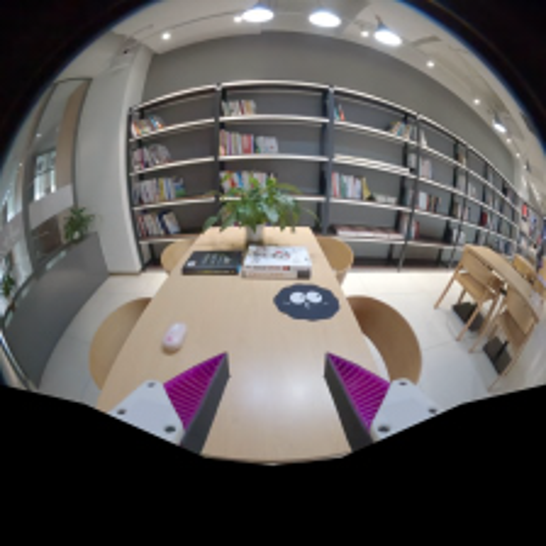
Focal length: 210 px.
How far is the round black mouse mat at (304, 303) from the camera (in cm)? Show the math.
Actual size ~ 20.7 cm
Edge pixels: (276, 303), (337, 303)
Apparent size = 337 - 276 = 61 px
Distance from the camera = focal length * actual size / apparent size = 210 * 20.7 / 61 = 71.3 cm
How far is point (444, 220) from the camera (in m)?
2.400
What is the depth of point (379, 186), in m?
2.226
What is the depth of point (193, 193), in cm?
230.2
